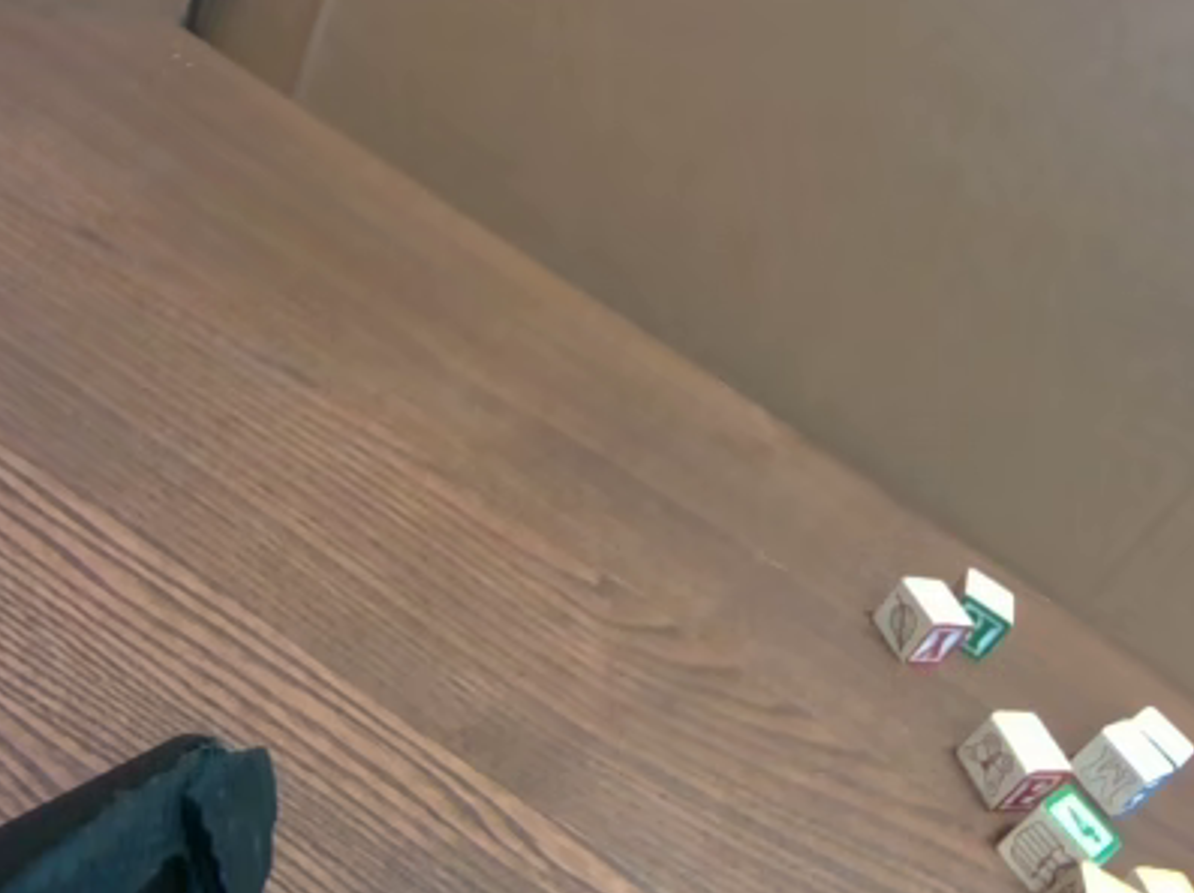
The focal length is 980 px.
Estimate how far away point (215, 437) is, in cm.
35.8
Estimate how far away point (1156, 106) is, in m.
0.528
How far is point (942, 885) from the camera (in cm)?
36.4
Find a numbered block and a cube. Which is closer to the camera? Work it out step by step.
Numbered block: pixel (918, 617), depth ≈ 47.1 cm
Cube: pixel (1012, 759), depth ≈ 41.2 cm
Depths: 41.2 < 47.1
Closer to the camera: cube
